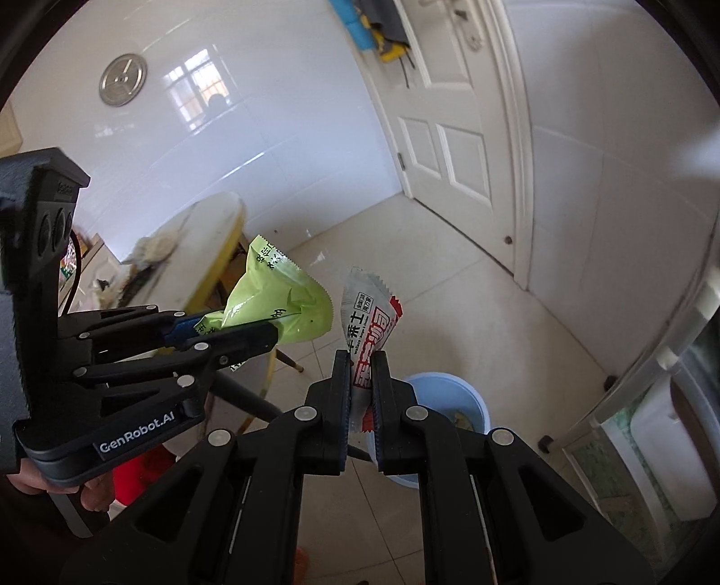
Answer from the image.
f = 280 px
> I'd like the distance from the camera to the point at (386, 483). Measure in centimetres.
~63.1 centimetres
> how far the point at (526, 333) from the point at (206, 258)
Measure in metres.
~0.887 metres
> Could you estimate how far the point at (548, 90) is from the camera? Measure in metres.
~0.349 metres
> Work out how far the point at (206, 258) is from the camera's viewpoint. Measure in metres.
~0.261 metres
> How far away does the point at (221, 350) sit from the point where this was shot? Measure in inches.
~4.2 inches
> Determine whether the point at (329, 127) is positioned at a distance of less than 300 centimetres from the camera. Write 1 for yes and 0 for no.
1
